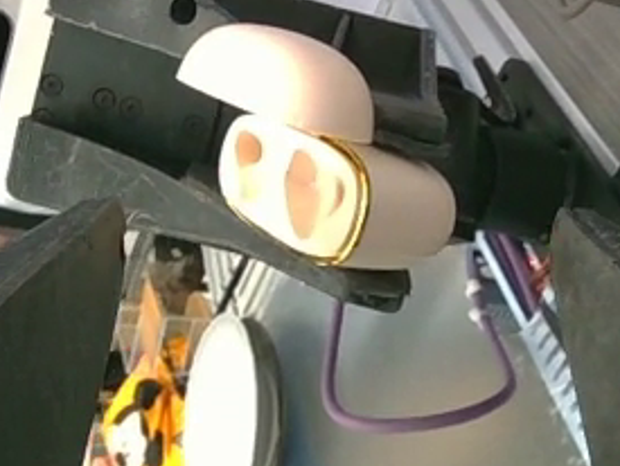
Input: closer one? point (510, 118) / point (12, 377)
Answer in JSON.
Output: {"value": "point (12, 377)"}
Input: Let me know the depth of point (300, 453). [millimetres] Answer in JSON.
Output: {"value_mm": 836}
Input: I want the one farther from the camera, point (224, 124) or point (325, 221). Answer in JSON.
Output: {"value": "point (224, 124)"}
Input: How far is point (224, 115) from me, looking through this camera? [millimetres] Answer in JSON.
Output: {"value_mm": 242}
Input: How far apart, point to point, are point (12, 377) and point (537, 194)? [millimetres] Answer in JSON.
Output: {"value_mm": 421}
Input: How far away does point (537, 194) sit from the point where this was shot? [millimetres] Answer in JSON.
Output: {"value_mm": 491}
